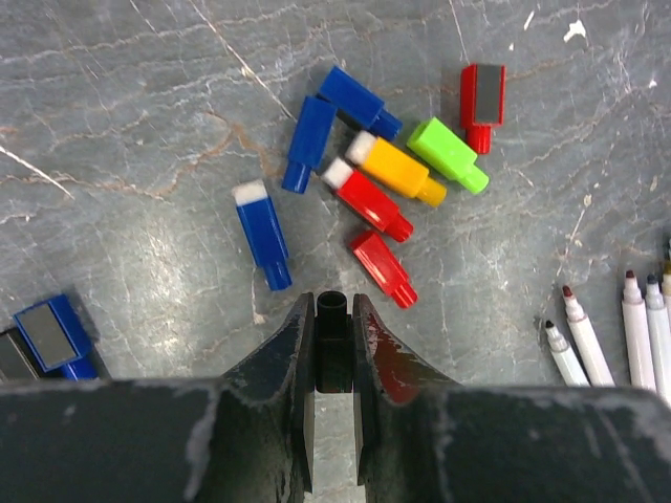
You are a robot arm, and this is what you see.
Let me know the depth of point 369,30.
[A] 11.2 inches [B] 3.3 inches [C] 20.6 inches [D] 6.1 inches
D

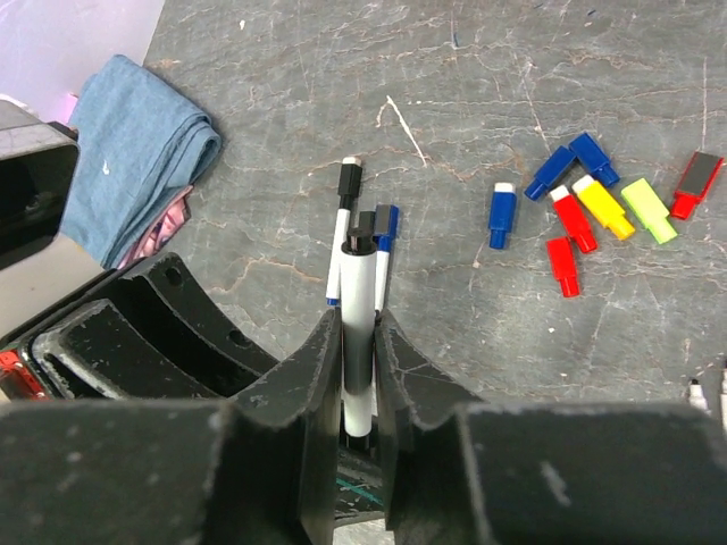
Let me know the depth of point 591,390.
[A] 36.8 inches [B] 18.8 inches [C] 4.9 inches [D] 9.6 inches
D

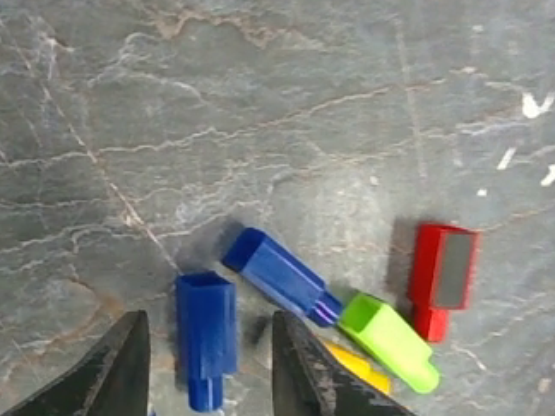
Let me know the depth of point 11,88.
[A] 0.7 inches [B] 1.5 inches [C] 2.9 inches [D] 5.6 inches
D

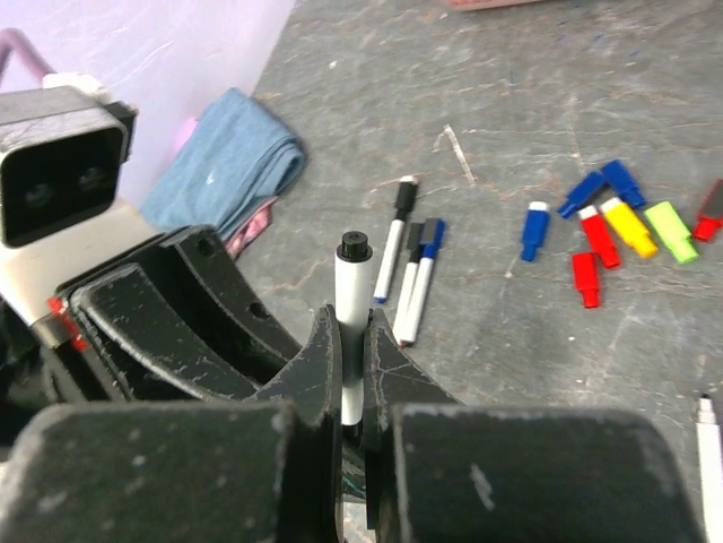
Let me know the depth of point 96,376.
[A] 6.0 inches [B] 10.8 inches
A

